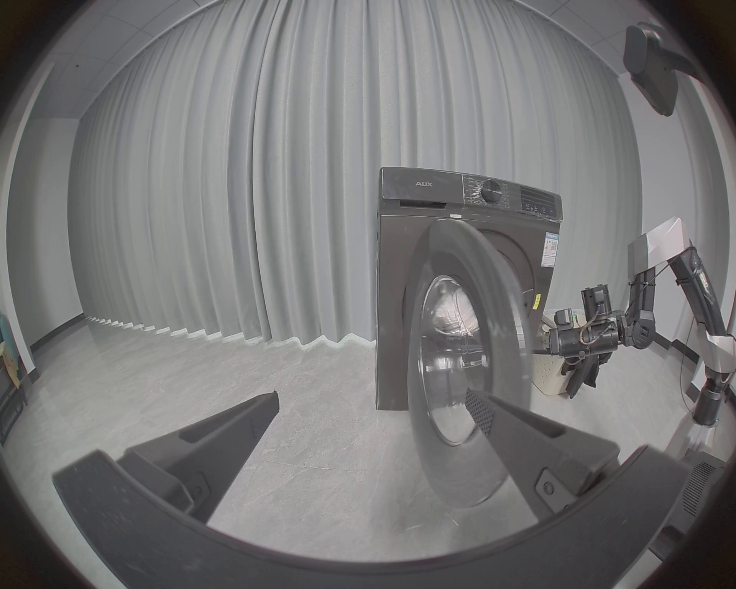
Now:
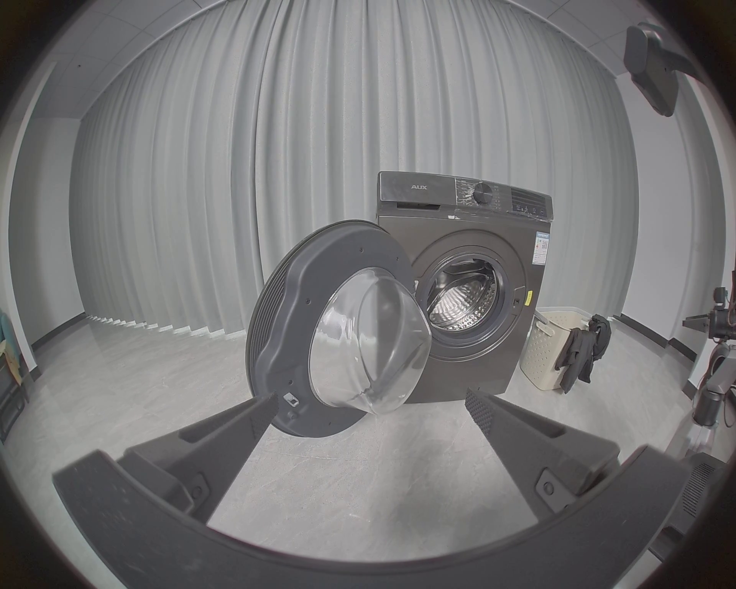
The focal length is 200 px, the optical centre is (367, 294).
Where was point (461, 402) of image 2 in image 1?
[462, 404]
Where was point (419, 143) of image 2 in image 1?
[421, 140]
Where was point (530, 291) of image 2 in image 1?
[538, 294]
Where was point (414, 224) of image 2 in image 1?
[418, 223]
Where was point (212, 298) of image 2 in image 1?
[209, 300]
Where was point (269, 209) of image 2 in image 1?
[266, 208]
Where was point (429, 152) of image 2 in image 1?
[431, 149]
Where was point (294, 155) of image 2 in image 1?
[292, 153]
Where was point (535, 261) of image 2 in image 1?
[544, 263]
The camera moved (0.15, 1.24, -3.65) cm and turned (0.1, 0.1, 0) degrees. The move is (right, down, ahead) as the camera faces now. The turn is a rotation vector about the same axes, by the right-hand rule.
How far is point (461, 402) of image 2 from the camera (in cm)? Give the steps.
Same point in image 1: (462, 404)
Lens distortion: too large to triangulate
Depth by eye ≈ 74.3 cm
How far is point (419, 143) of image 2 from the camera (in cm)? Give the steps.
Same point in image 1: (421, 140)
Lens distortion: too large to triangulate
Depth by eye ≈ 89.1 cm
